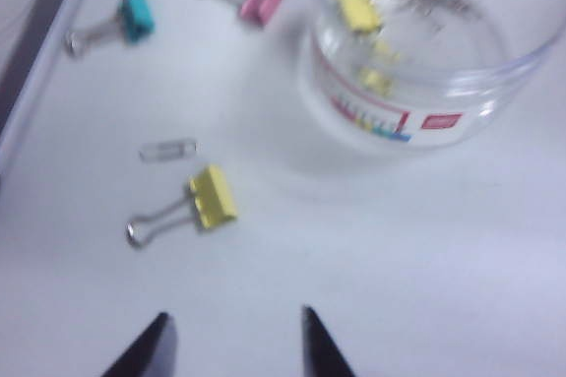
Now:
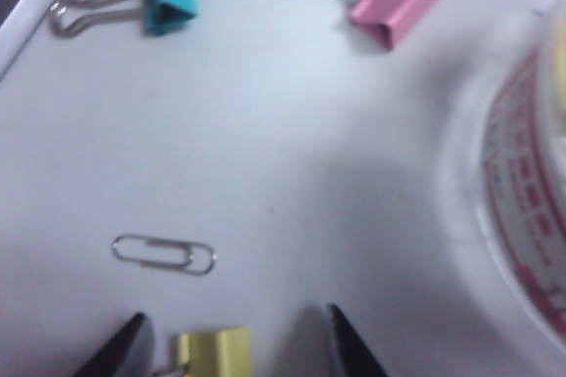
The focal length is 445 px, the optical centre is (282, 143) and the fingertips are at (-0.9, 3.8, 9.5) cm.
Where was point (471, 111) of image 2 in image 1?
[308, 49]
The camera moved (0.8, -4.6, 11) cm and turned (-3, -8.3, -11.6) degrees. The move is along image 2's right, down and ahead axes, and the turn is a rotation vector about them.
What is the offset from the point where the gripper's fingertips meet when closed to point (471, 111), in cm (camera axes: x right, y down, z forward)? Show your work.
Match in image 1: (308, 49)
Lens distortion: small
Corrected for the turn = (308, 49) rotated by (3, 8.3, 11.6) degrees = (396, 36)
Parallax in x = 396 - 471 = -75 px
Pixels from centre = 396 - 282 = 114 px
Depth = (focal length * move right - pixels from centre * move ahead) / parallax = (445 * 0.8 - 114 * 11) / (-75) = (356 - 1254) / (-75) = -898 / (-75) = 12.0 cm
Right of the camera = (x - centre x) * depth / focal length = (471 - 282) * 12.0 / 445 = 5.1 cm
Down from the camera = (y - centre y) * depth / focal length = (111 - 143) * 12.0 / 445 = -0.9 cm
From the fingertips = (right, down, depth) - fingertips = (5.1, -0.9, 12.0) - (-0.9, 3.8, 9.5) = (6.0, -4.7, 2.5) cm
If I closed now, would that point be between the fingertips? no
